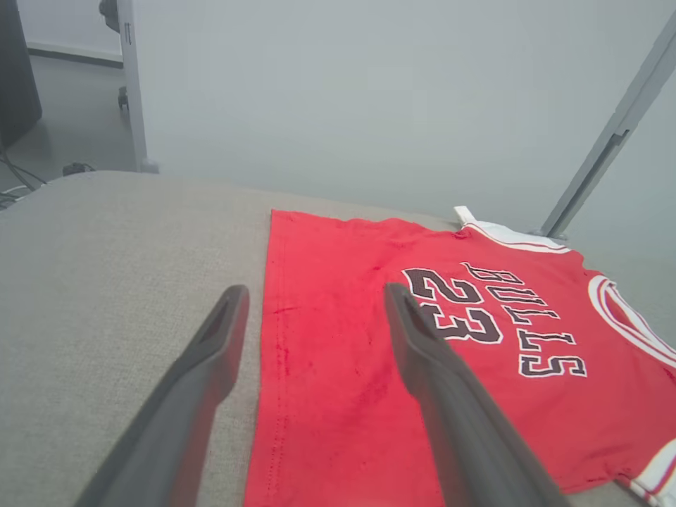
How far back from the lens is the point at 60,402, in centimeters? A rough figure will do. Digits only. 20
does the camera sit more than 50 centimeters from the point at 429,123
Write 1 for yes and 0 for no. 1
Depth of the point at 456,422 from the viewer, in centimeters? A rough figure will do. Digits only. 6
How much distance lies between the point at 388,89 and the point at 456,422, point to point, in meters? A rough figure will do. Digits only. 0.74
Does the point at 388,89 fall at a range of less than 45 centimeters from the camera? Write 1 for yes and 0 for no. 0
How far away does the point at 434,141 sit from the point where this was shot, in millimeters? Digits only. 762
